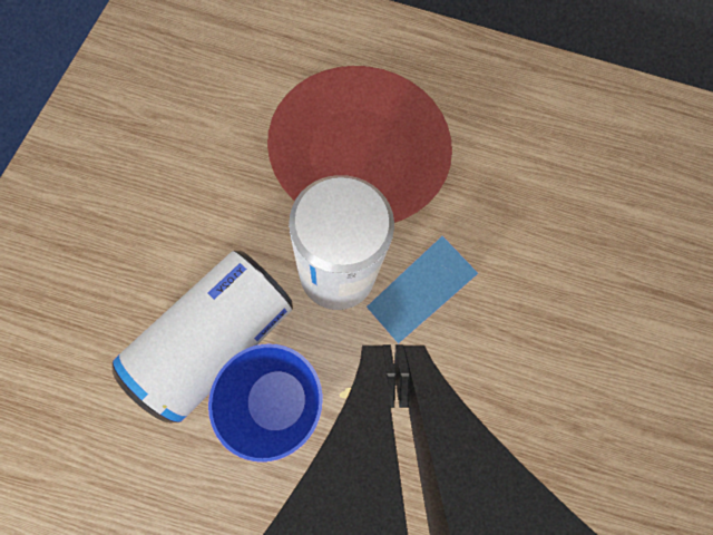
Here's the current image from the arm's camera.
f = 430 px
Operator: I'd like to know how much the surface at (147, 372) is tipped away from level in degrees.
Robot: 1 deg
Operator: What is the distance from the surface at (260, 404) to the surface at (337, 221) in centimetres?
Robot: 17.0 centimetres
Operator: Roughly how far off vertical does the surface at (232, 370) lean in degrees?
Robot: 7 deg
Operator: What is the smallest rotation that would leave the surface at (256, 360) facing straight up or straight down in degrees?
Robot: 79 deg
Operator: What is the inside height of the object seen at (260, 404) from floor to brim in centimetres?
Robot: 6.4 centimetres
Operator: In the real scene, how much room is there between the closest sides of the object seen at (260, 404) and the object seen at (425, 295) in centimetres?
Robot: 7.9 centimetres
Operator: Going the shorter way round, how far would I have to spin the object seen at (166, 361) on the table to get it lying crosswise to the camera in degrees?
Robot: 48 deg
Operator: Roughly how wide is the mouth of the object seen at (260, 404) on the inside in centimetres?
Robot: 7.0 centimetres
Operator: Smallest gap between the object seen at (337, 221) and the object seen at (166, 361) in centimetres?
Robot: 1.5 centimetres
